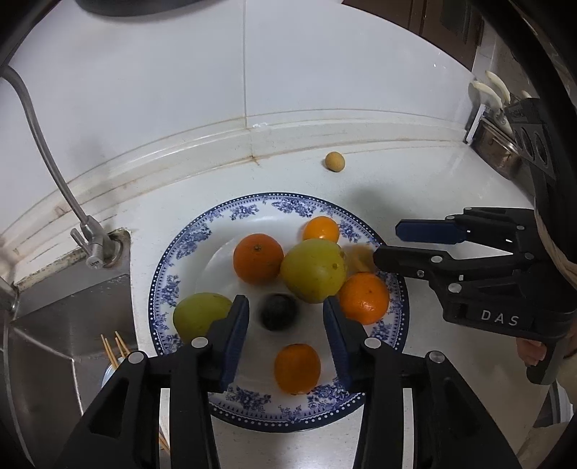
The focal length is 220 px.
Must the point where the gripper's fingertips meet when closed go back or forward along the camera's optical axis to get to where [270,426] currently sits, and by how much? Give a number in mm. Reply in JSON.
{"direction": "back", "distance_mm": 25}

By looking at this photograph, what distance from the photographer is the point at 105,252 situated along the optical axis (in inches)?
7.43

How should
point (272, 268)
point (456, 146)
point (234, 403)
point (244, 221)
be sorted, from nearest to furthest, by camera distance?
point (234, 403) → point (272, 268) → point (244, 221) → point (456, 146)

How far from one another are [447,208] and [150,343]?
1.313ft

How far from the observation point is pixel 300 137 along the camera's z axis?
30.7 centimetres

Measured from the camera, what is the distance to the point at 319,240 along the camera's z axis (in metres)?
0.159

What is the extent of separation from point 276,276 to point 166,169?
0.678 ft

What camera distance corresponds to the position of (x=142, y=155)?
0.225 meters

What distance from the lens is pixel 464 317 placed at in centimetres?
6.9

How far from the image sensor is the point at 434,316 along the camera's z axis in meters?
0.169

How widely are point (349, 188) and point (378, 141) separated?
0.190m

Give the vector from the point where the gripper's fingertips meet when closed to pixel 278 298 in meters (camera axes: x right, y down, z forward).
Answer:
(-0.005, 0.006, 0.032)

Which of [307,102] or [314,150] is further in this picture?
[314,150]

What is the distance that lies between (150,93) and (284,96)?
0.177 metres

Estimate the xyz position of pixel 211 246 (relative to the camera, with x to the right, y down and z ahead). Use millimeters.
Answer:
(-69, 2, 198)

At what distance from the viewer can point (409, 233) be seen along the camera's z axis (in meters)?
0.156

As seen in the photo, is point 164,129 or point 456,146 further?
point 456,146

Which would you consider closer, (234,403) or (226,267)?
(234,403)

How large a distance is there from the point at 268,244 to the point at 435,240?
13.0 cm

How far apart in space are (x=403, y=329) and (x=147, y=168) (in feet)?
1.078

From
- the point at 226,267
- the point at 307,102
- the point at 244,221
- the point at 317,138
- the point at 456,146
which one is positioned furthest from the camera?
the point at 456,146

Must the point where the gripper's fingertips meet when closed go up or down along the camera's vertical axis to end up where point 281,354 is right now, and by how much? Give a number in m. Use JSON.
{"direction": "down", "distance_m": 0.036}

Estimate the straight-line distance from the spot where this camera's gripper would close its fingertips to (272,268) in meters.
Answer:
0.039

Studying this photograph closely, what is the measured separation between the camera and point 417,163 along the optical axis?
34.1cm

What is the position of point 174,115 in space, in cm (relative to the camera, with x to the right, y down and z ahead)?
(-13.6, -15.7, 21.2)

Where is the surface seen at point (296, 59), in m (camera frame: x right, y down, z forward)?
(0.013, -0.241, 0.214)

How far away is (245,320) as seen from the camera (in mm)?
105
